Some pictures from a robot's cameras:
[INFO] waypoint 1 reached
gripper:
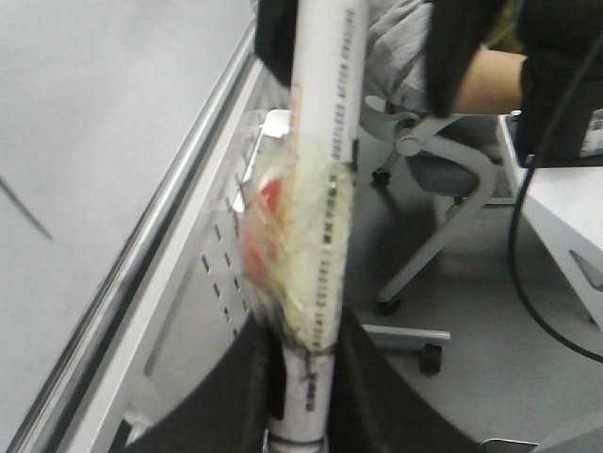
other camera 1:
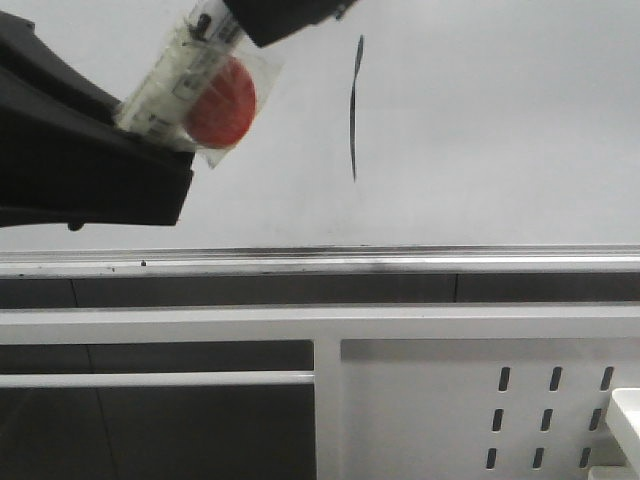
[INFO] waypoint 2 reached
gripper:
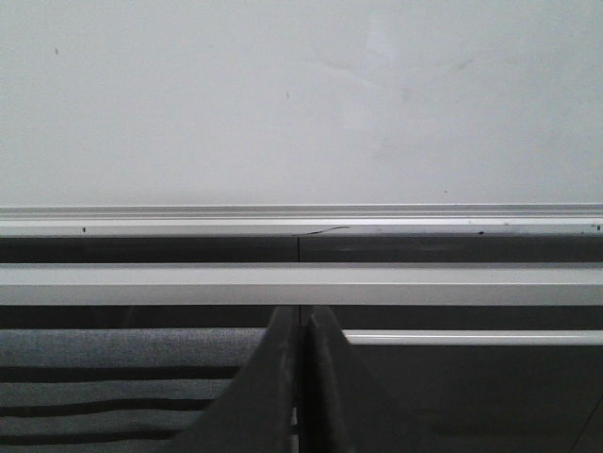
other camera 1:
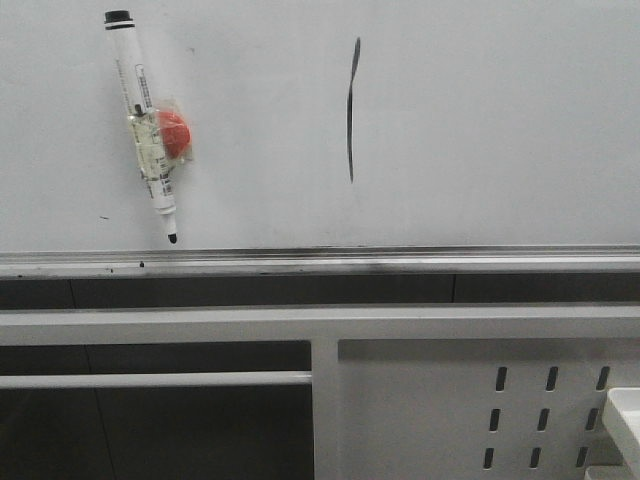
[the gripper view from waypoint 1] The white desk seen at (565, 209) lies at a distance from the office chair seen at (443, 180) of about 51.7 cm.
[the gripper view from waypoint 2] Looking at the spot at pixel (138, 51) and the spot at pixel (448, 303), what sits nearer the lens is the spot at pixel (138, 51).
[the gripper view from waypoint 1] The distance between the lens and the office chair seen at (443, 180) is 90.0 cm.
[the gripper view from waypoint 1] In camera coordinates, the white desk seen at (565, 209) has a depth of 38.8 cm.
